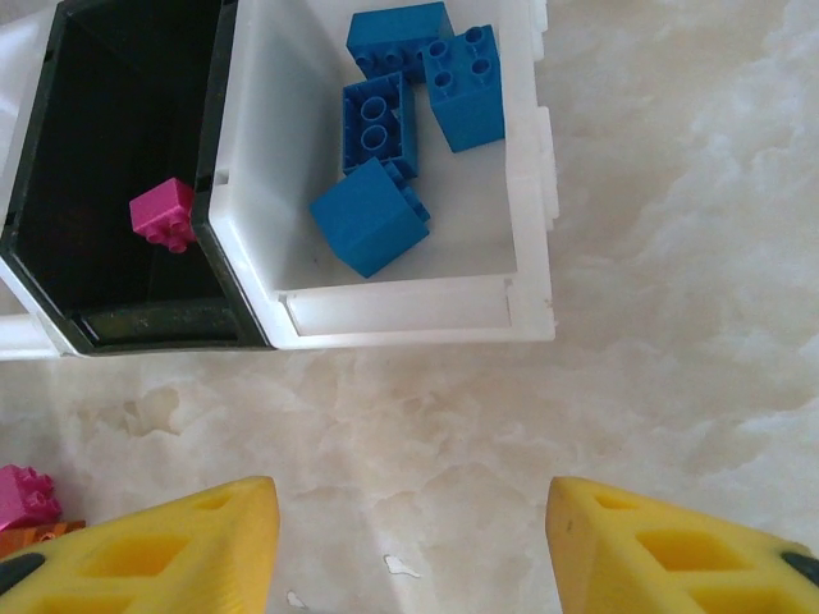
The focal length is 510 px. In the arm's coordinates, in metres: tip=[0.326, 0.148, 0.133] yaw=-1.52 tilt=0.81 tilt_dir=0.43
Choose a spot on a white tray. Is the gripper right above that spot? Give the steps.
White tray: at (410, 307)
Going straight down, the gripper lands at: (521, 479)
Offset right in the picture ≈ -0.031 m
Offset up in the picture ≈ 0.064 m
Picture right, in the arm's axes = (cos(yaw), sin(yaw)) = (cos(-1.52), sin(-1.52)) = (0.051, -0.999)
Picture up, in the arm's axes = (-sin(yaw), cos(yaw)) = (0.999, 0.051)
Move = offset right · picture right + offset up · picture up = -0.031 · (0.051, -0.999) + 0.064 · (0.999, 0.051) = (0.062, 0.034) m
Target = tip + move = (0.326, 0.148) + (0.062, 0.034) = (0.388, 0.182) m
Length of the move = √(0.062² + 0.034²) = 0.071 m
Lined up (within 0.02 m)? 0.071 ≥ 0.02, so no
